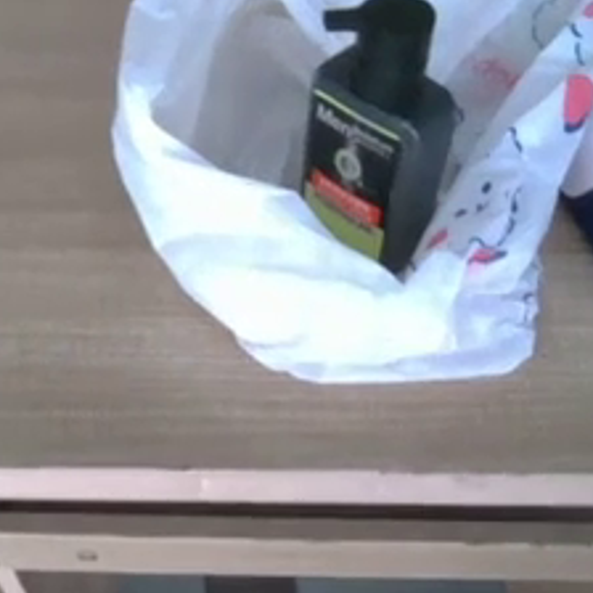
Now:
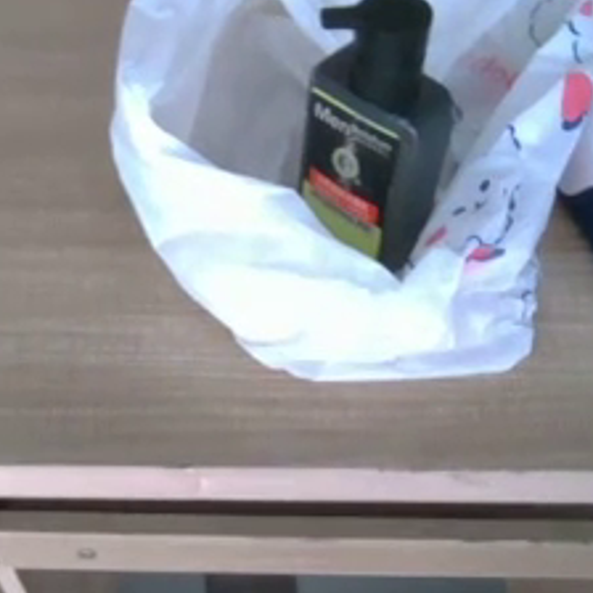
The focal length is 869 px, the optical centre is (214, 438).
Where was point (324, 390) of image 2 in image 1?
[325, 392]
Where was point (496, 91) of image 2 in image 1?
[498, 93]
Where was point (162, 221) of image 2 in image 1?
[164, 222]
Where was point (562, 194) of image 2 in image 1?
[564, 196]
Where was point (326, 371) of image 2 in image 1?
[328, 373]
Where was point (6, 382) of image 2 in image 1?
[7, 384]
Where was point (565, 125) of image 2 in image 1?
[567, 127]
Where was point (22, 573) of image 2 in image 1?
[22, 574]
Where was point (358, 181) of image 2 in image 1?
[360, 183]
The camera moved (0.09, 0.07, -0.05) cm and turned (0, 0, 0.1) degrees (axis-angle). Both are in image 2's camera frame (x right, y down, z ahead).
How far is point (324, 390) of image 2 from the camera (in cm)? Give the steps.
Same point in image 1: (325, 392)
Lens distortion: small
With the camera's turn undone = (325, 392) rotated by (0, 0, -0.1) degrees = (325, 392)
Parallax in y = 392 - 390 = 2 px, too small to triangulate
Estimated depth ≈ 41.3 cm
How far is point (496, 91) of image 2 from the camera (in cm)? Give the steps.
Same point in image 1: (498, 93)
Lens distortion: small
With the camera's turn undone = (498, 93) rotated by (0, 0, -0.1) degrees = (497, 93)
Parallax in y = 93 - 91 = 2 px, too small to triangulate
Estimated depth ≈ 48.7 cm
